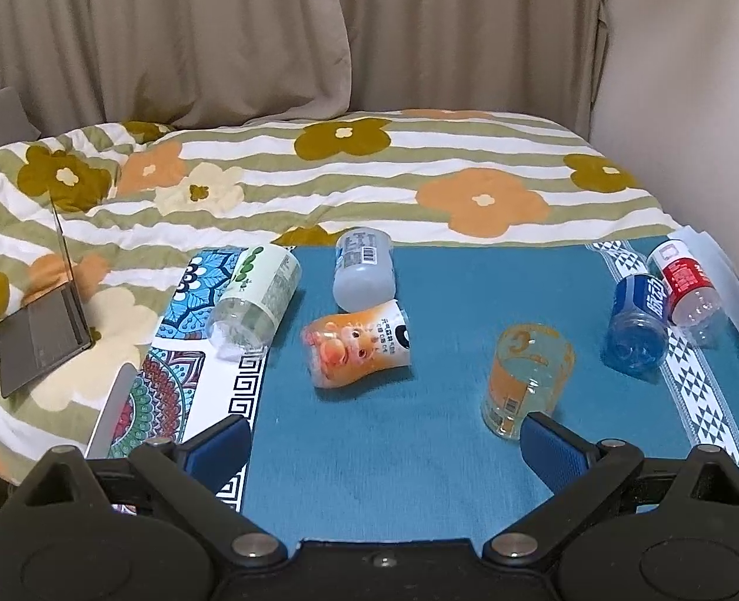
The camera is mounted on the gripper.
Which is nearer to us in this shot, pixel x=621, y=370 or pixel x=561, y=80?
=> Pixel x=621, y=370 sits closer.
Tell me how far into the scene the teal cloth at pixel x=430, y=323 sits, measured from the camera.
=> Maybe 43.2 cm.
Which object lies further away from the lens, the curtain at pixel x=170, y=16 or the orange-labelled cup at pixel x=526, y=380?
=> The curtain.
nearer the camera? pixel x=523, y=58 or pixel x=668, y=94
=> Pixel x=668, y=94 is the nearer one.
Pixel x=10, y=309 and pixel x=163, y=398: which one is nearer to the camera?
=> It looks like pixel x=163, y=398 is nearer.
